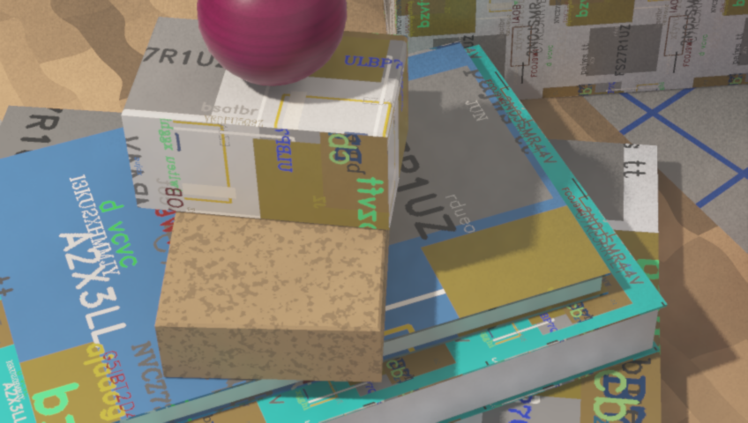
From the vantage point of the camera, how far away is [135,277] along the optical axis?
0.502 metres

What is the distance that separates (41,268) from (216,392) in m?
0.077

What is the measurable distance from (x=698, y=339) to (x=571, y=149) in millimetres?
89

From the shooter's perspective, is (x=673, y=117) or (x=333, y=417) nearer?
(x=333, y=417)

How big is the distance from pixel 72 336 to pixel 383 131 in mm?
116

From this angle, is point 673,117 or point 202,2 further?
point 673,117

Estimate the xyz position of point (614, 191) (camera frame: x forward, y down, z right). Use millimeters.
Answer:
(572, -7, 86)

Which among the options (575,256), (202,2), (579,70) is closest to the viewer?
(202,2)

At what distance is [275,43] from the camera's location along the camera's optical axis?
1.445 feet

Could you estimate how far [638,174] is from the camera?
578mm

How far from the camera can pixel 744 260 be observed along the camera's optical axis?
567mm

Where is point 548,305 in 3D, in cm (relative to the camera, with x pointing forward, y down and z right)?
(50.2, 2.9, 5.5)

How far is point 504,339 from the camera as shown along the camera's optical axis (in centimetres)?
49.5

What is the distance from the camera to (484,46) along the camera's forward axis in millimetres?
607

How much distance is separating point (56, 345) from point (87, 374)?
0.016 meters

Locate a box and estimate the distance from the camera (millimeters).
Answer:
[269,132], 458 millimeters

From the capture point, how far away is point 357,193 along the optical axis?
470 mm

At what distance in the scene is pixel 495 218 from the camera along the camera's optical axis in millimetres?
517
